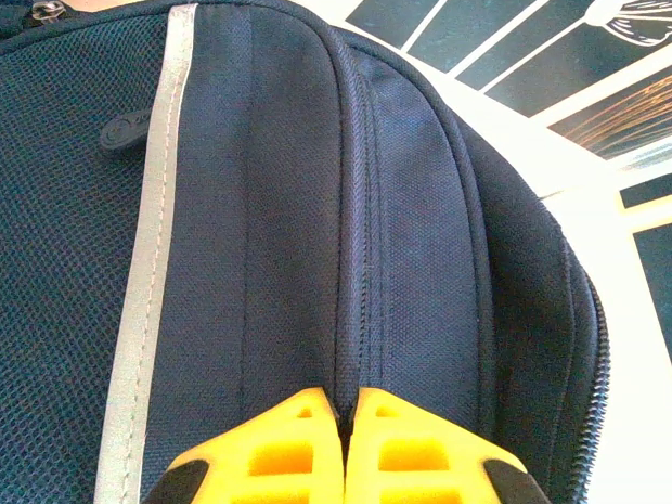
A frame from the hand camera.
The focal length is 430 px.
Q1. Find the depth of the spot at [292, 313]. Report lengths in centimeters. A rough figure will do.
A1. Roughly 12 centimeters.

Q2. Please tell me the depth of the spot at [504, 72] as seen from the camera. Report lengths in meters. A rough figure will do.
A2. 0.46 meters, roughly.

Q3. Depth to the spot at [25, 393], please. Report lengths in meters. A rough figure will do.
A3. Roughly 0.11 meters.

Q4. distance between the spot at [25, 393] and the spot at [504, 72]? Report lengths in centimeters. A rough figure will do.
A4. Roughly 49 centimeters.

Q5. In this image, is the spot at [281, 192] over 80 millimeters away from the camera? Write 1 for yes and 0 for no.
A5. 1

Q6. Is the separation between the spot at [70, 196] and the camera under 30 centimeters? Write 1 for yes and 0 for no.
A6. 1

